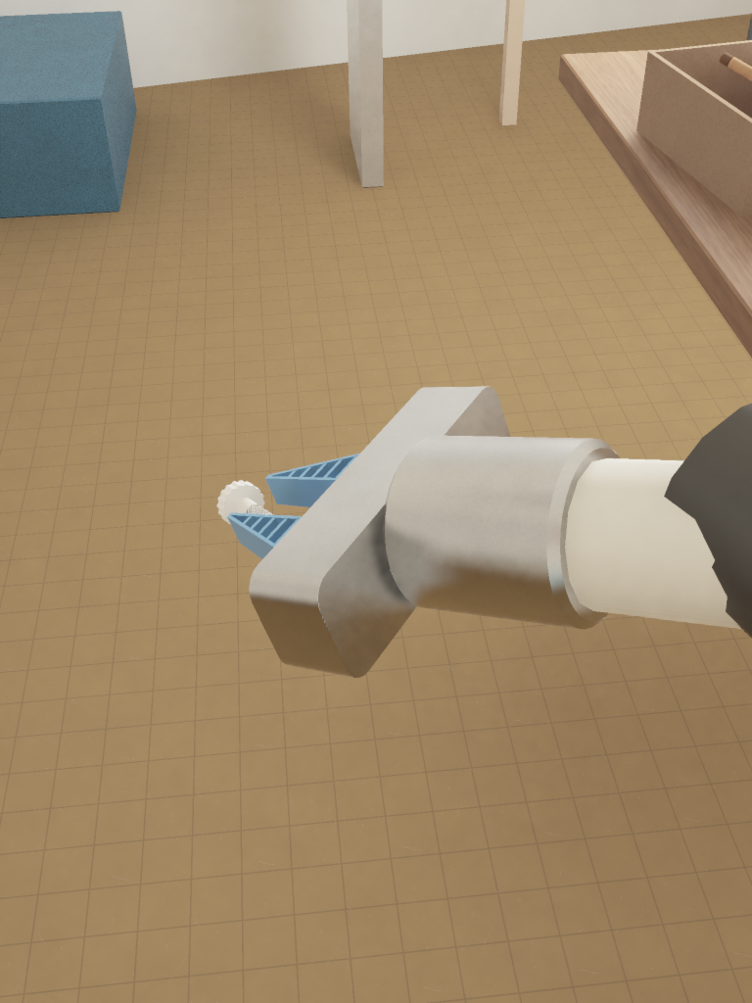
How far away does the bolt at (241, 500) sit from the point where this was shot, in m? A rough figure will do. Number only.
0.5
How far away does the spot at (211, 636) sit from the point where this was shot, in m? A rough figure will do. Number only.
1.5
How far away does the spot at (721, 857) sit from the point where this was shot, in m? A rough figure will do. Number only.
1.2
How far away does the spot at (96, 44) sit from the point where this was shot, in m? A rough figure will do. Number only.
2.6
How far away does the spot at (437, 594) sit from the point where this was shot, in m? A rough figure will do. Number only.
0.4
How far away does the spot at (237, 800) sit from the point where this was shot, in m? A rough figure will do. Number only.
1.3
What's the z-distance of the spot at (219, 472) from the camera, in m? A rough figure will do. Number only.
1.7
